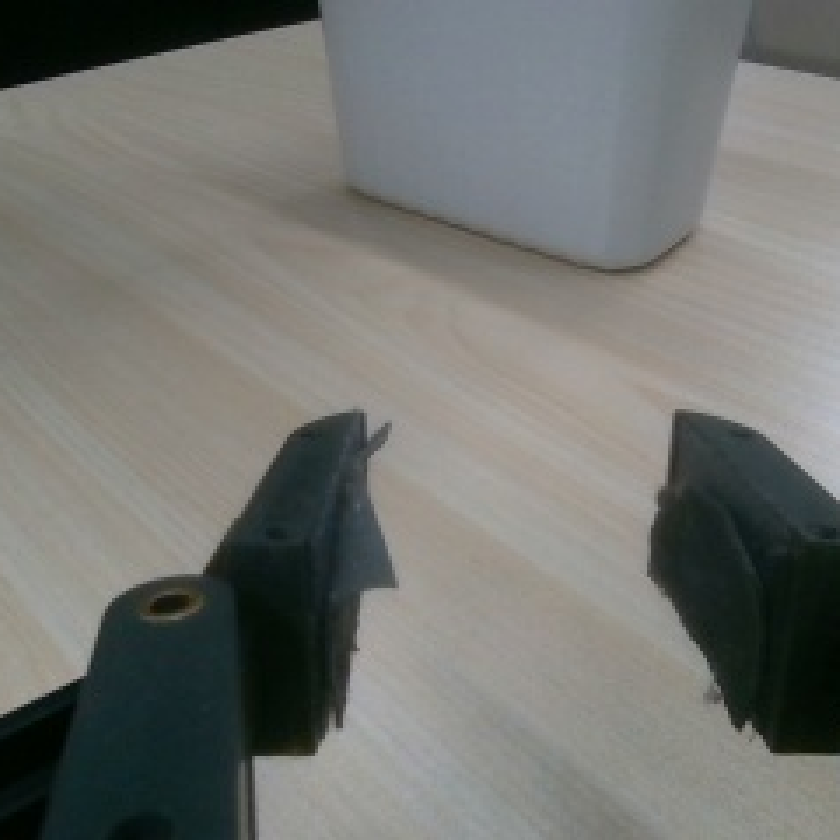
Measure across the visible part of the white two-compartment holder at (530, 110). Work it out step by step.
Actual size ≈ 14.1 cm
Edges: (341, 134), (719, 134)
Size in pixels = 719 − 341 = 378 px
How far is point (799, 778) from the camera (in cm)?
13.0
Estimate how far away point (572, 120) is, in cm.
23.5
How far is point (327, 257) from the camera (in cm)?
27.7
